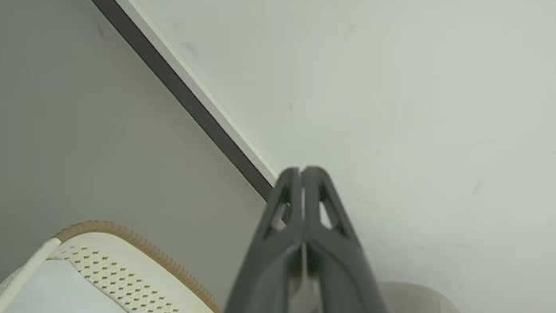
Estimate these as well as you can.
What's the camera's distance to the spot at pixel (163, 197)? Give it in metres. Digits only. -> 0.685
What's the camera's distance to the spot at pixel (241, 141)? Give it in metres. Digits only. -> 0.826
So which is further, the spot at pixel (36, 222) or the spot at pixel (55, 29)? -> spot at pixel (55, 29)
which of the spot at pixel (101, 282) and the spot at pixel (206, 54) does the camera see from farther away -> spot at pixel (206, 54)
Could you check if the spot at pixel (178, 13) is closer to the camera than 0.5 meters? Reply YES or NO. -> NO
